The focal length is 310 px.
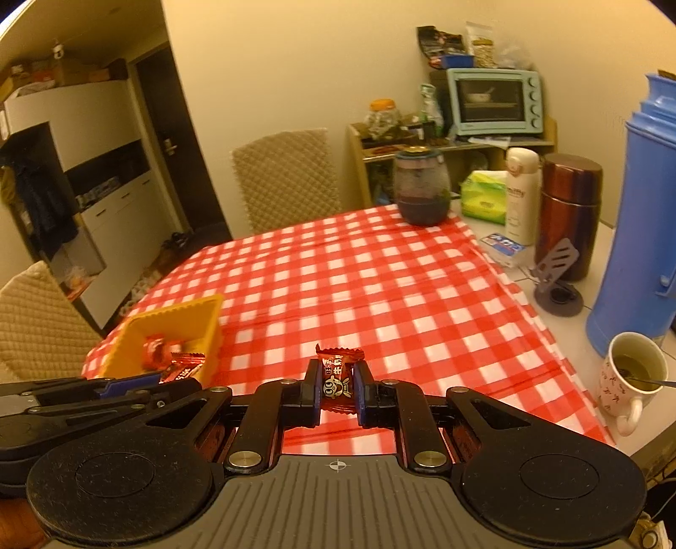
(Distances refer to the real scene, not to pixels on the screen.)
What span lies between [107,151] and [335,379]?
10.071 feet

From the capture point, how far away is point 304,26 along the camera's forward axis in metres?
1.083

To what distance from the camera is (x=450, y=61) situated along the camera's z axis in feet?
3.140

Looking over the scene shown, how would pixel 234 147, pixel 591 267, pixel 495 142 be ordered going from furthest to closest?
pixel 234 147 → pixel 495 142 → pixel 591 267

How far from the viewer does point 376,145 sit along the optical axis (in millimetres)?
1242

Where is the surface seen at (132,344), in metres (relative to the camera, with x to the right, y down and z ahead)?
(-0.367, 0.095, 0.475)

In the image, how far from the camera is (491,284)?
1.534ft

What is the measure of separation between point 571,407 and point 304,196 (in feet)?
4.177

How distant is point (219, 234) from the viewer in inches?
121.81

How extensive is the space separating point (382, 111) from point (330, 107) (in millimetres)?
274

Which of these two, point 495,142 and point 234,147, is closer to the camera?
point 495,142

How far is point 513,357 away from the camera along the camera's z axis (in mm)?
353

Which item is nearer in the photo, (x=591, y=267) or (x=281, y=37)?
(x=591, y=267)

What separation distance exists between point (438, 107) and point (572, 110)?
0.606 m

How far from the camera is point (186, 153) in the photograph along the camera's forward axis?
285.9 centimetres

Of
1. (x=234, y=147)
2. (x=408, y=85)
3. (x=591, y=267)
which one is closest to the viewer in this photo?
(x=591, y=267)

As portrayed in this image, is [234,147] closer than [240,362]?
No

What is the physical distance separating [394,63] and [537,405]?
151.2cm

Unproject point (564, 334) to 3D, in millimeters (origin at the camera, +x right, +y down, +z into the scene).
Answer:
(320, 60, 357)

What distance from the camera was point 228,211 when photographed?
1.607 metres

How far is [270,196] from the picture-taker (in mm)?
1329

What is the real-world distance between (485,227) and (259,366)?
0.541 m

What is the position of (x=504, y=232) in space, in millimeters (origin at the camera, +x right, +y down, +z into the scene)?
(360, -126, 604)
